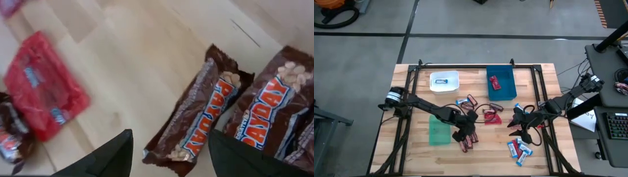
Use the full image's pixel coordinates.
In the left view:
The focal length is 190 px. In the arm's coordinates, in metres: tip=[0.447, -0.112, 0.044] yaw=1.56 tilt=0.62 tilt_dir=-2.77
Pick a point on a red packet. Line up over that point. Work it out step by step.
Red packet: pixel (43, 83)
Where the gripper would land: (177, 138)
Error right in the image ≈ -0.133 m
Error up in the image ≈ 0.057 m
Image right, in the arm's axes = (cos(yaw), sin(yaw)) = (cos(1.56), sin(1.56)) = (0.011, 1.000)
Image up, in the arm's axes = (-sin(yaw), cos(yaw)) = (-1.000, 0.011)
Move = error right × image right + error up × image up = -0.133 × (0.011, 1.000) + 0.057 × (-1.000, 0.011) = (-0.058, -0.132) m
Target = tip + move = (0.447, -0.112) + (-0.058, -0.132) = (0.389, -0.244) m
Length of the move = √((-0.058)² + (-0.132)²) = 0.144 m
Lined up to begin with (within 0.02 m)? 0.144 ≥ 0.02, so no
